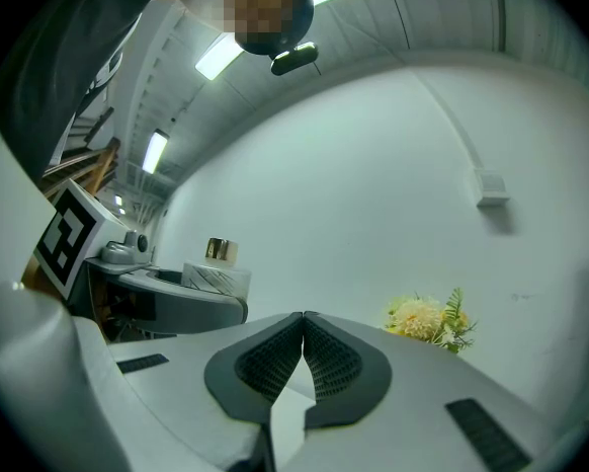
the depth at pixel (198, 169)? Reply in plain English. 161.2 centimetres or so.
Pixel (265, 229) and pixel (273, 271): which is further from the camera? Reply in plain English. Probably pixel (265, 229).
what's the real distance pixel (348, 302) to pixel (252, 236)
Reply in plain English. Estimated: 45.3 centimetres.
Please identify which of pixel (209, 175) and pixel (348, 302) is nearest the camera. Reply in plain English. Pixel (348, 302) is nearer.
Is pixel (252, 236) more than 100 centimetres from where the picture was taken? No.
